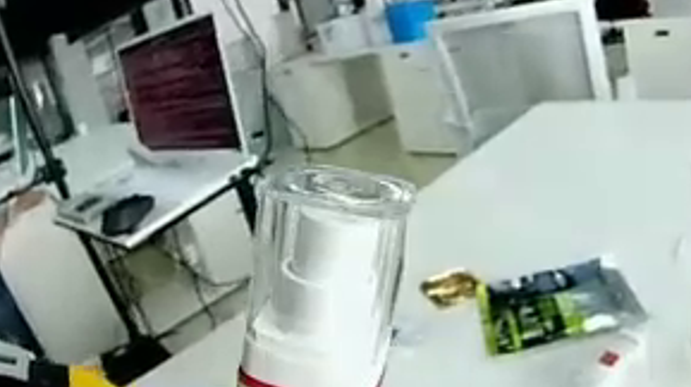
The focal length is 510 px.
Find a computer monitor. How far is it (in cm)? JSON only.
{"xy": [178, 87], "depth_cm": 84.3}
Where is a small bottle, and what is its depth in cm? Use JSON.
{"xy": [331, 223], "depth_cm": 8.6}
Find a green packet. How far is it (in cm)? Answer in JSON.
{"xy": [534, 311], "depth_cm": 44.2}
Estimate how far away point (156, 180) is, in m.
0.842
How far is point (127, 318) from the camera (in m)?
1.635
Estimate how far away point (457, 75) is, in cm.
126.4
